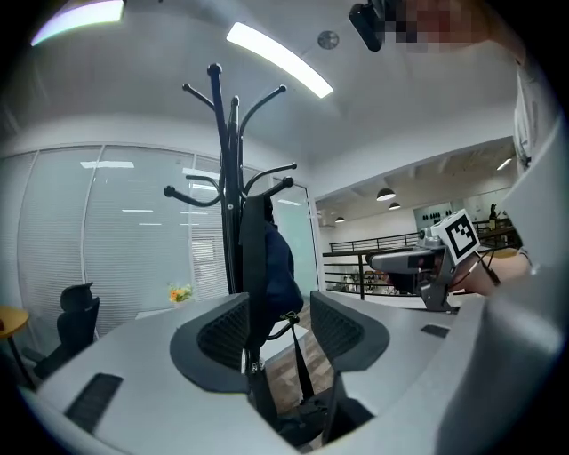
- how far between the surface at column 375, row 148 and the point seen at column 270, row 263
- Around 98.4 in.
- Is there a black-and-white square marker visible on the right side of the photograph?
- Yes, a black-and-white square marker is visible on the right side.
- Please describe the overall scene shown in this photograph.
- The photograph shows a bright indoor space resembling an office, viewed through a wide-angle lens with two dark gripper fingers in the foreground. Pale desk surfaces extend across the lower part of the view, and glass partitions with blinds stand on the left. On the right, a black railing borders an opening onto a further area with hanging lamps.
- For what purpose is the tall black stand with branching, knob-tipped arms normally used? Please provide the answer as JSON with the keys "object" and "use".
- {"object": "coat rack", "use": "hanging coats, hats and bags"}
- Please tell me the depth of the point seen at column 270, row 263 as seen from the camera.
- Looks like 8.0 in.
